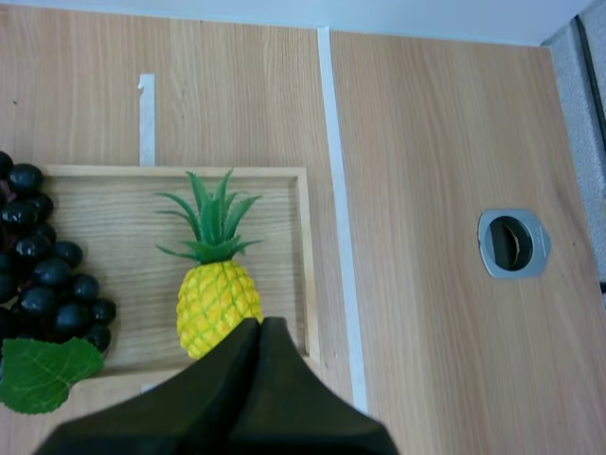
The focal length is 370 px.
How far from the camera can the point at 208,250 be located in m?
0.242

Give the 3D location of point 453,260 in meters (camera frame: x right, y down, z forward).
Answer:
(0.139, 0.027, 0.345)

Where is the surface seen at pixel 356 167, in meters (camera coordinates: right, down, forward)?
(0.047, -0.059, 0.342)

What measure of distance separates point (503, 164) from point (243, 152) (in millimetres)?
263

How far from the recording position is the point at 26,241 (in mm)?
236

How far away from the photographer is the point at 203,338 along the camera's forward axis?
0.230 metres

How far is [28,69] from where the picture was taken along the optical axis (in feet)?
0.981

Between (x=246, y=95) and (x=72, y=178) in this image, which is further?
(x=246, y=95)

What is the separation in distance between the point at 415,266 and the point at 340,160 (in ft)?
0.392

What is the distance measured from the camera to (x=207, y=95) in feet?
1.068

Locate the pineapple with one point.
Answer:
(218, 296)

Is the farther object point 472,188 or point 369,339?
point 472,188

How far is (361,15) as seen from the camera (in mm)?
349

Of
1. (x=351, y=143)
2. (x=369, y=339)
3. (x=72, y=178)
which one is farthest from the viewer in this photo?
(x=351, y=143)

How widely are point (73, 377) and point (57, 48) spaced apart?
0.870ft

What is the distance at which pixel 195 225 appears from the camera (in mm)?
261

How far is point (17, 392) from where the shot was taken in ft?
0.703

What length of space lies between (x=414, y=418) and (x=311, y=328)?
0.125 metres
